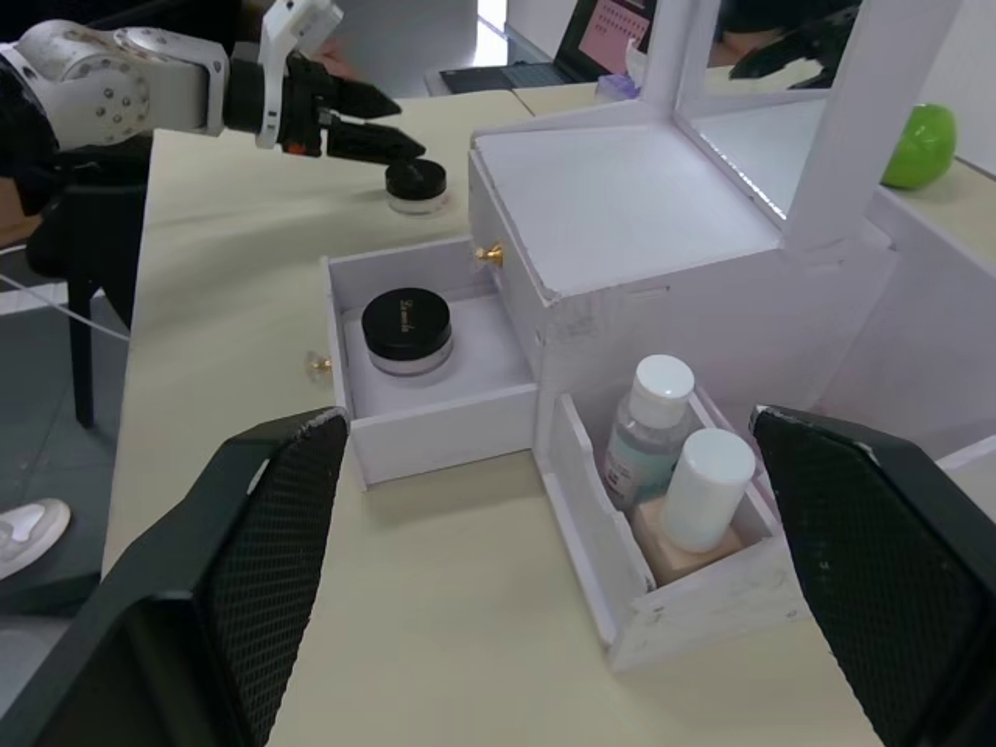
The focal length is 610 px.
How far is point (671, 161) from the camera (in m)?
0.339
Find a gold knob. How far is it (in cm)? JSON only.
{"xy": [492, 256], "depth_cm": 33.3}
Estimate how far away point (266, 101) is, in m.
0.416
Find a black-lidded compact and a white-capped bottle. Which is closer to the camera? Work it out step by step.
Black-lidded compact: at (406, 322), depth ≈ 36.2 cm
White-capped bottle: at (718, 462), depth ≈ 20.6 cm
Depths: 20.6 < 36.2
Answer: white-capped bottle
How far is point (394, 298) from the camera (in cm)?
37.6
